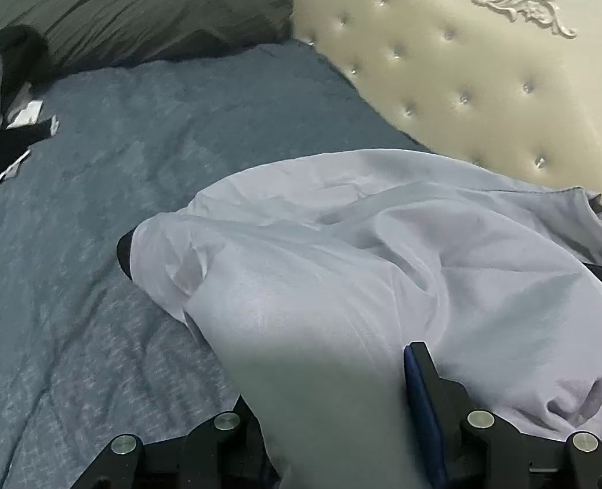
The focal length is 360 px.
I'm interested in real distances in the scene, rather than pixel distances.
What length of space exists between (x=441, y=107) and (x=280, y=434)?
2.349 feet

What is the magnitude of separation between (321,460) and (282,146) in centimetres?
57.6

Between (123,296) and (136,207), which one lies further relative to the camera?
(136,207)

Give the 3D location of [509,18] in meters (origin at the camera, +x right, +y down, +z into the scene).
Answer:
(0.366, -0.428, 0.476)

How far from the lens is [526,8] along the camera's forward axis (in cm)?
44.2

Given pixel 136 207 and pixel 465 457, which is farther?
pixel 136 207

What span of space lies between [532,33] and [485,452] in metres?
0.687

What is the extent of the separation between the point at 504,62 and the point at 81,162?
0.741 meters

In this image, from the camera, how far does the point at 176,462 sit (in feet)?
0.219

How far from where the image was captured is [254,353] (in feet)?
0.326

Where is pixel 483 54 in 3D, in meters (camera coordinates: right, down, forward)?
(0.331, -0.368, 0.539)

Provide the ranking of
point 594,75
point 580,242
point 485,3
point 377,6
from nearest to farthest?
point 580,242
point 594,75
point 485,3
point 377,6

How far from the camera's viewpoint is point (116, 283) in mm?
367

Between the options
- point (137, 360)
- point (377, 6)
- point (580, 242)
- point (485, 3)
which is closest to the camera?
point (580, 242)

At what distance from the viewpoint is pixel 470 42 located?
54.8 cm

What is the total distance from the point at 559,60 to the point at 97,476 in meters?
0.720

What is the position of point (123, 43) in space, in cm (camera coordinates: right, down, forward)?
(-41.7, -44.5, 63.6)

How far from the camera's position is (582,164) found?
1.506ft

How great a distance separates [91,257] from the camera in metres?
0.379

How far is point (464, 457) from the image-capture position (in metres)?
0.062

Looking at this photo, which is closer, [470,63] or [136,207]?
[136,207]

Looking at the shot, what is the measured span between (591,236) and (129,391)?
1.329ft

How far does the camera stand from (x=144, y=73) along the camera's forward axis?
2.191 feet
